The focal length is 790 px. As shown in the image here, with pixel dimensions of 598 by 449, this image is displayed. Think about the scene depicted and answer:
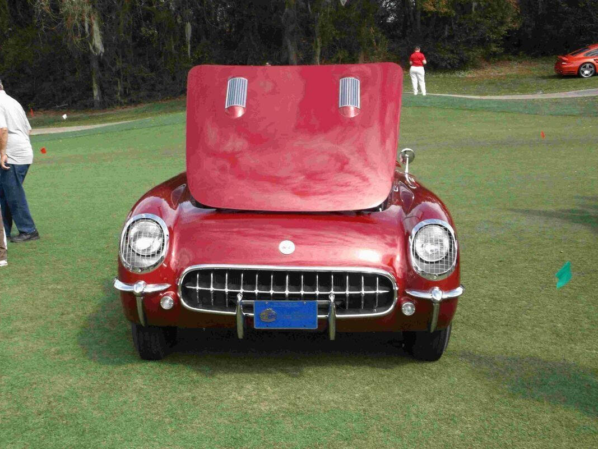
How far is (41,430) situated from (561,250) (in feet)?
16.5

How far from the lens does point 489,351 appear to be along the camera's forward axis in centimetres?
473

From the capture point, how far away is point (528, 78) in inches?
1581

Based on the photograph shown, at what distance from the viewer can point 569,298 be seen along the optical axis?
5.71 meters

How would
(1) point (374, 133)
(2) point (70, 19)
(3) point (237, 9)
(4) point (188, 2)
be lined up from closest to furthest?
(1) point (374, 133), (2) point (70, 19), (4) point (188, 2), (3) point (237, 9)

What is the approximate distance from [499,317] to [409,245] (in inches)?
54.9

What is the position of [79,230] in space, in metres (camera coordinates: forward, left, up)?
(8.74, 2.42, -0.06)

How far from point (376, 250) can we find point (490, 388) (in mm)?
929

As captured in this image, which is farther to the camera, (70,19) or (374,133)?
(70,19)

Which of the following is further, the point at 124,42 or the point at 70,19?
the point at 124,42

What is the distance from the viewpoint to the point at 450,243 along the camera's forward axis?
14.3 feet

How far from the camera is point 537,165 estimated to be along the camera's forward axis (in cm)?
1321

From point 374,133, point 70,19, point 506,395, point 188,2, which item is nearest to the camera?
point 506,395

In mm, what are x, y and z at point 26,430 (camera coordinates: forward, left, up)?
(3665, 1263, -950)

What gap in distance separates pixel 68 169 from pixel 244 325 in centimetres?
1180

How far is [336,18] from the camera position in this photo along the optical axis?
39.5 m

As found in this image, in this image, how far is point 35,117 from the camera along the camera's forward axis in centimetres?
4085

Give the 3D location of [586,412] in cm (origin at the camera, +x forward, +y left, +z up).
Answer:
(383, -139, -91)

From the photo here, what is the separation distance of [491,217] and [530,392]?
16.4 ft

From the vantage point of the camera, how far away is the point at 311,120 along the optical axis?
5.08 meters

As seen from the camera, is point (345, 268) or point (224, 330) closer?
point (345, 268)

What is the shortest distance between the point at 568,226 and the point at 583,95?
22814 millimetres

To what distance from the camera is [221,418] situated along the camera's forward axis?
3.79 metres
